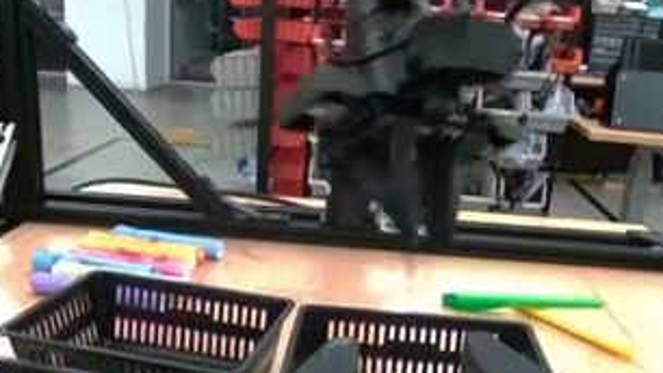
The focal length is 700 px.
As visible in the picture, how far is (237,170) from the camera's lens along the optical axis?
2.748 meters

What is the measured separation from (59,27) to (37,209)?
19.6cm

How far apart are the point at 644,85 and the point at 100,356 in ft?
6.597

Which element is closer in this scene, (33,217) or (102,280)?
(102,280)

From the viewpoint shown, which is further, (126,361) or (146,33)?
(146,33)

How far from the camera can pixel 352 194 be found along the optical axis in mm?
751

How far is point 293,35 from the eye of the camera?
97.22 inches

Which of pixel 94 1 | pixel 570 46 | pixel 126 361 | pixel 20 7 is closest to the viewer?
pixel 126 361

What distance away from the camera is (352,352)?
3.78 inches

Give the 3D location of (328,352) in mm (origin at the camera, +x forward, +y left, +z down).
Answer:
(96, 0, 23)

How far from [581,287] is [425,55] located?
354 millimetres

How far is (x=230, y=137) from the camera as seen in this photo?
2.662 metres

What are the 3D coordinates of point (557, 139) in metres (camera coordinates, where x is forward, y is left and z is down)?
(2.274, -0.727, -0.147)

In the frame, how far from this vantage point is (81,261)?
62.1cm

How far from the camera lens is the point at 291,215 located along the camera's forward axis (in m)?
0.796

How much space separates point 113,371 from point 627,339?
40.5cm

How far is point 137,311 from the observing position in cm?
48.7

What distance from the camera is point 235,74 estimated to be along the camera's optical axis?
8.440 ft

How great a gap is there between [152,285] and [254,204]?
1.085 ft

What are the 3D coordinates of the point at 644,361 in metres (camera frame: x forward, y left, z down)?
(0.533, -0.242, 0.135)

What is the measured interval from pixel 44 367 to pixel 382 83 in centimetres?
25.0

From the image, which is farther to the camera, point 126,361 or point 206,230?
point 206,230

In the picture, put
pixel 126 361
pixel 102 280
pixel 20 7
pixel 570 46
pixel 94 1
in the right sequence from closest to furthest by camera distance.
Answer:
pixel 126 361 → pixel 102 280 → pixel 20 7 → pixel 570 46 → pixel 94 1
